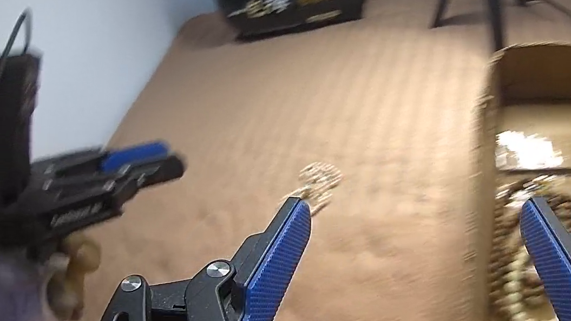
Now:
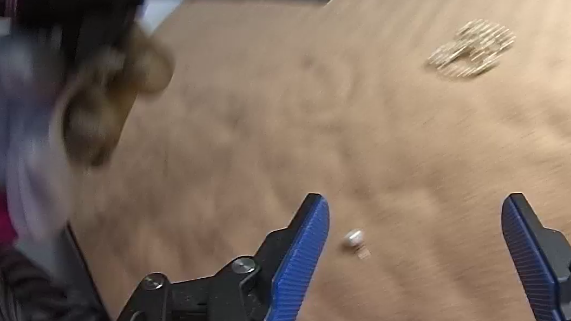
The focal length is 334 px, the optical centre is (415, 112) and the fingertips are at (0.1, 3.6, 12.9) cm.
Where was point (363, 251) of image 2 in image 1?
out of view
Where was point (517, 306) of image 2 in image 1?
out of view
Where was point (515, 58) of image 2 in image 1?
[343, 192]
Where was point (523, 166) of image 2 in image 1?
[351, 285]
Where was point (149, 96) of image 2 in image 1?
[92, 270]
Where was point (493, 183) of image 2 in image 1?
[332, 299]
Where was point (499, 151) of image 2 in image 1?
[332, 276]
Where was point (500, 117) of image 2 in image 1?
[331, 248]
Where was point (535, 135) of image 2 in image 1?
[358, 259]
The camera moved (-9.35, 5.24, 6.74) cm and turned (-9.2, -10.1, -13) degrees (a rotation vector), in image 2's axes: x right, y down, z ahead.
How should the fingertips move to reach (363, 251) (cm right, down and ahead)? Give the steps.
Same point in image 1: out of view, so can't triangulate
Estimated depth ≈ 17.3 cm
Right of the camera ≈ -2.9 cm
Down from the camera ≈ 7.7 cm
Offset = (right, down, depth) - fingertips = (-2.9, 7.7, 17.3) - (0.1, 3.6, 12.9) = (-3.0, 4.1, 4.4) cm
Would closing now pinch that exact spot? no
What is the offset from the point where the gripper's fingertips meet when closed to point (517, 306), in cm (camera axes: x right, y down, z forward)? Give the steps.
Same point in image 1: out of view, so can't triangulate
Estimated depth ≈ 14.1 cm
Right of the camera ≈ 5.1 cm
Down from the camera ≈ 9.7 cm
Offset = (right, down, depth) - fingertips = (5.1, 9.7, 14.1) - (0.1, 3.6, 12.9) = (5.0, 6.1, 1.2) cm
Would closing now pinch that exact spot? no
